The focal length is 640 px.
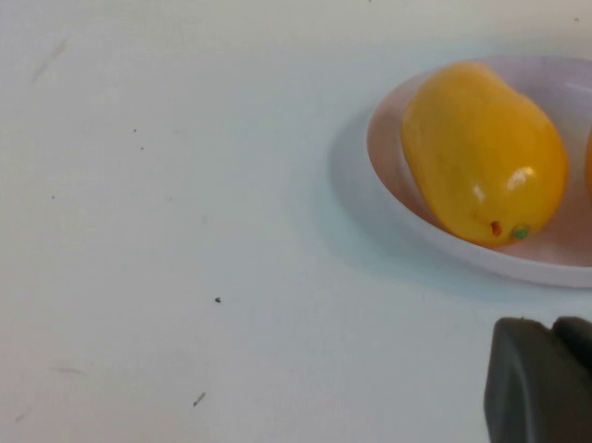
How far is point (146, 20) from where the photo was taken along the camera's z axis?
0.508 metres

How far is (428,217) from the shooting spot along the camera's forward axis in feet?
1.034

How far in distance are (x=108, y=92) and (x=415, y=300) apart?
257mm

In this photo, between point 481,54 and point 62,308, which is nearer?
point 62,308

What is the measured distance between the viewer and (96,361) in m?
0.261

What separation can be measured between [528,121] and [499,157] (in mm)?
24

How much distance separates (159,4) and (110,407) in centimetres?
38.0

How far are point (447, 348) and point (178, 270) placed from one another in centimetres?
12.6

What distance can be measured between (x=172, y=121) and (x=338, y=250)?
15.3 cm

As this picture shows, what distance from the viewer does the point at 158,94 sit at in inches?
16.65

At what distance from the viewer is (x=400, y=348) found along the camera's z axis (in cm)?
26.1

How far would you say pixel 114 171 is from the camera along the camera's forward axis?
0.361m

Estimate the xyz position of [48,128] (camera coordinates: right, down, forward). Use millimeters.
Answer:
(-151, -56, 396)

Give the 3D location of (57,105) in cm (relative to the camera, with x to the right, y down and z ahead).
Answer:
(-15.2, -7.4, 41.6)

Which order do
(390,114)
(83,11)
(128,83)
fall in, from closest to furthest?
(390,114) < (128,83) < (83,11)

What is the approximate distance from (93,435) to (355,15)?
0.376 m

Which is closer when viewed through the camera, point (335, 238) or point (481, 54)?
point (335, 238)

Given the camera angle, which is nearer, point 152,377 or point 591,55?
point 152,377

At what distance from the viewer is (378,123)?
0.369 m

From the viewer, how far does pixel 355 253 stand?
0.995 ft

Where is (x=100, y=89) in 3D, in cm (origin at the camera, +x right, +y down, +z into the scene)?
(-12.9, -8.7, 43.1)

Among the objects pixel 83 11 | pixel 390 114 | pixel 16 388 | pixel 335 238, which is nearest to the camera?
pixel 16 388

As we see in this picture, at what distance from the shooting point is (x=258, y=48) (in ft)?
1.531
